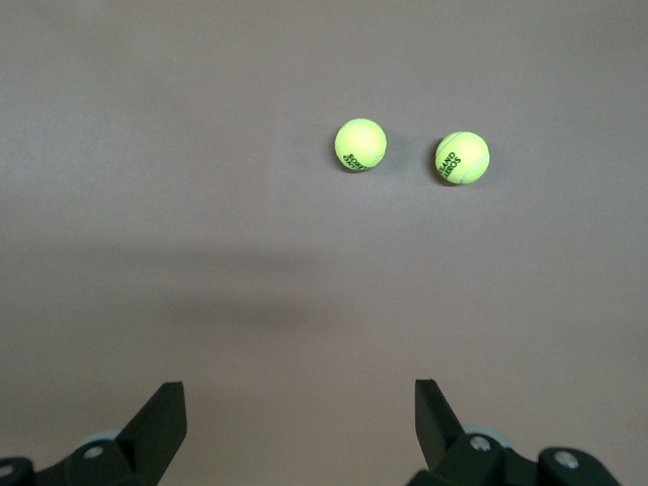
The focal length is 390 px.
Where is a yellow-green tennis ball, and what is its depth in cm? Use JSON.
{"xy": [360, 141], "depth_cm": 49.9}
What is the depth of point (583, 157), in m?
0.548
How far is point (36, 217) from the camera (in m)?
0.577
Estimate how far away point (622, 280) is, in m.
0.563
